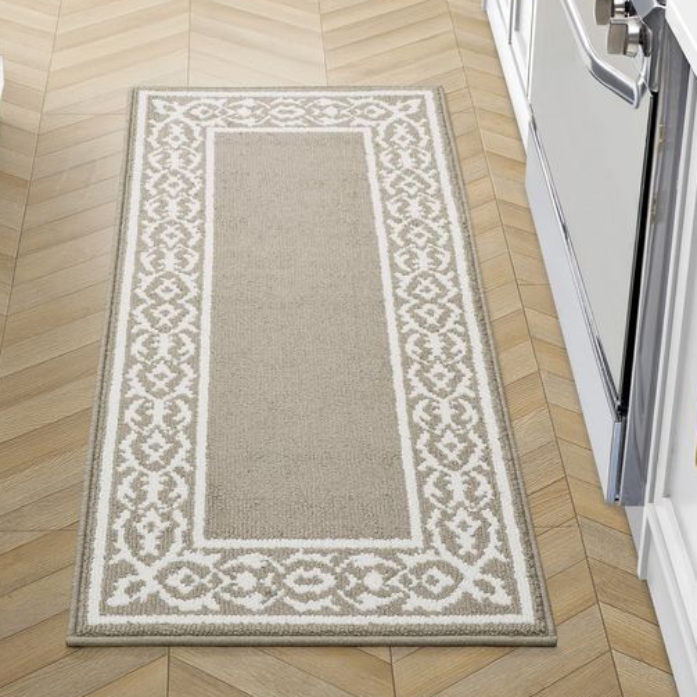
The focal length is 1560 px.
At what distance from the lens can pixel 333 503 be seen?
8.14 ft

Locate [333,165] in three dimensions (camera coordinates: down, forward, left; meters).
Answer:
(-0.41, 3.45, 0.03)

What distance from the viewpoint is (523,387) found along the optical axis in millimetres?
2782

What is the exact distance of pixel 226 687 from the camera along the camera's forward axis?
7.07 feet

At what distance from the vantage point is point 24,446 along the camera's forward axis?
262cm

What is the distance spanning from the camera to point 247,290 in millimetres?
3013

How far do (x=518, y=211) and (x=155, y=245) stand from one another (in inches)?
30.4

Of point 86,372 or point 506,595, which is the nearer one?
point 506,595

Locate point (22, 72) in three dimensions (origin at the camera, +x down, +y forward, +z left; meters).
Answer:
(-0.69, 3.85, 0.81)

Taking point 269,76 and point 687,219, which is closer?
point 687,219

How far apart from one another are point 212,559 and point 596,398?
26.6 inches

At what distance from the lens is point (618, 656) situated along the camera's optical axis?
222 centimetres

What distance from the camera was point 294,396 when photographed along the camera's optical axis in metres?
2.72

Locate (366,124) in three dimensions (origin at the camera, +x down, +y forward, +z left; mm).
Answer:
(-524, 3617, -42)

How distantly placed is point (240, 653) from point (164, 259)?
1.10 metres

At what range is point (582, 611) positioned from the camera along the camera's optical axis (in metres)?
2.30

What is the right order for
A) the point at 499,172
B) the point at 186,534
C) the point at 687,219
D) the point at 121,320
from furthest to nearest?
the point at 499,172 > the point at 121,320 > the point at 186,534 > the point at 687,219

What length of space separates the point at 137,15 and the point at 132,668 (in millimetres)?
2397

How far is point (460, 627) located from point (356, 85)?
6.13 ft

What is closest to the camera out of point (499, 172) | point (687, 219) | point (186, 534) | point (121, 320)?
point (687, 219)

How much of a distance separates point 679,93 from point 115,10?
247 cm

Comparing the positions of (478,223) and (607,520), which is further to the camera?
(478,223)

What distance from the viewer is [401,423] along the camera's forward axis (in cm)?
266
